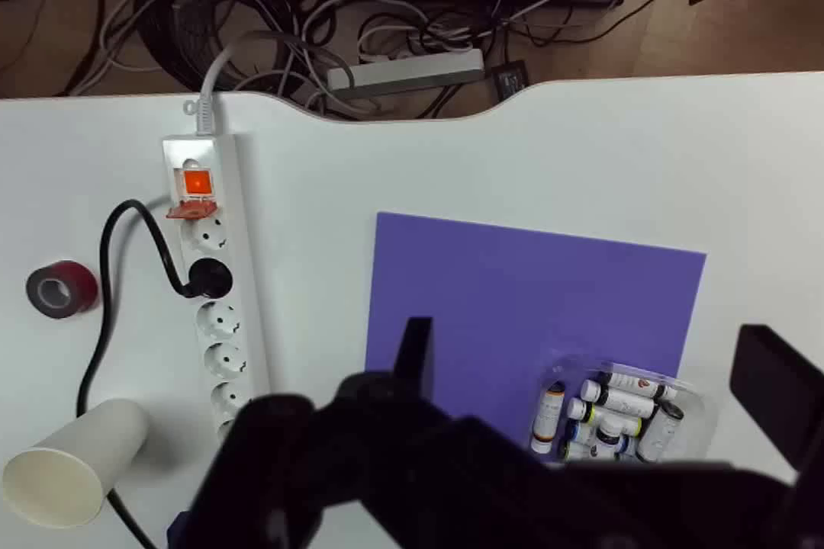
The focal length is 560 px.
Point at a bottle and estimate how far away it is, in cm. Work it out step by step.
Location: (619, 401)
Edges: (581, 389), (653, 411)
Apparent span = sqrt((653 - 581)^2 + (411 - 389)^2) = 75 px
Actual span: about 7.7 cm
Distance = focal length * actual span / apparent span = 560 * 7.7 / 75 = 57.5 cm
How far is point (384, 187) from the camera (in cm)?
52.9
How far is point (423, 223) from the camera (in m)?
0.542
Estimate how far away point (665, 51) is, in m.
1.314
